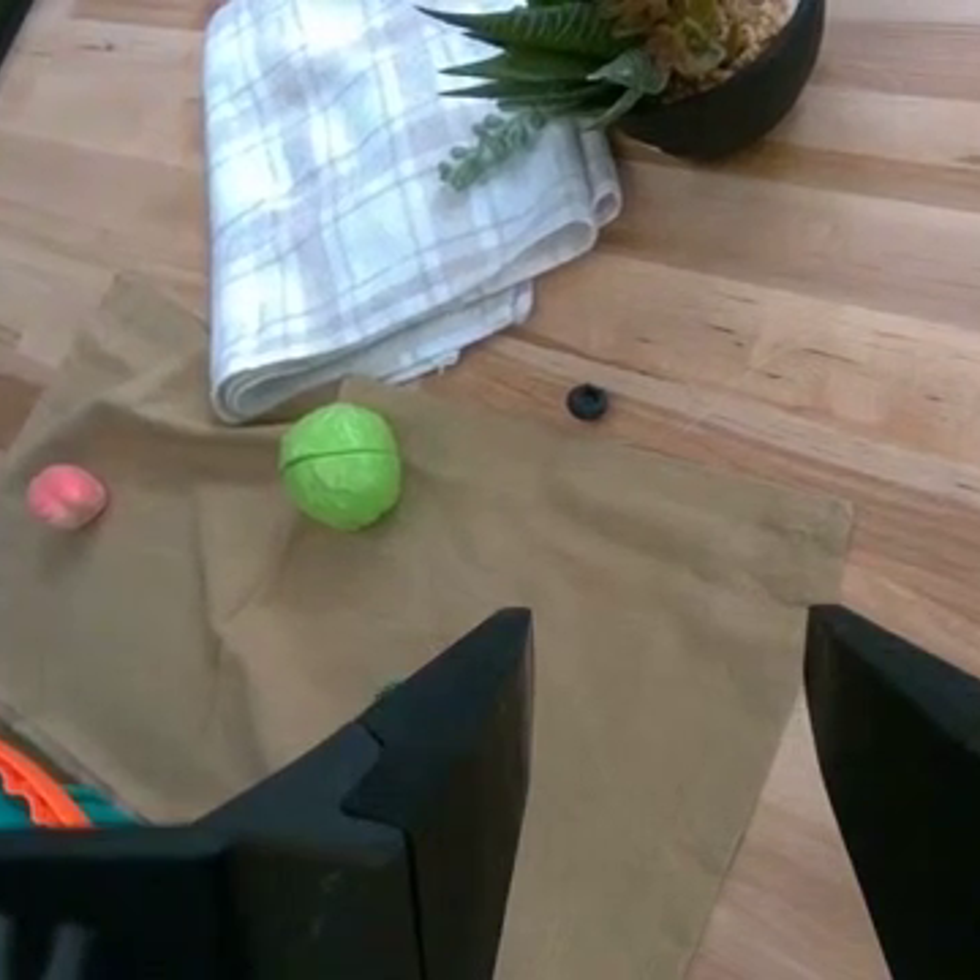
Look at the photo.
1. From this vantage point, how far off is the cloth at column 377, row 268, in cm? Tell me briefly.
Roughly 39.2 cm from the viewpoint.
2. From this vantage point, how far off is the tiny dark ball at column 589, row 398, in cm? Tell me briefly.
Roughly 35.4 cm from the viewpoint.
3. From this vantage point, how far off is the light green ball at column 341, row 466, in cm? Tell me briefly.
Roughly 35.3 cm from the viewpoint.
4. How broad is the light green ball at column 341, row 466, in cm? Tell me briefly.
Looks like 4.8 cm.
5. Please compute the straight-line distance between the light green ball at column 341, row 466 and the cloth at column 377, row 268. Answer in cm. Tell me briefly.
approx 9.8 cm
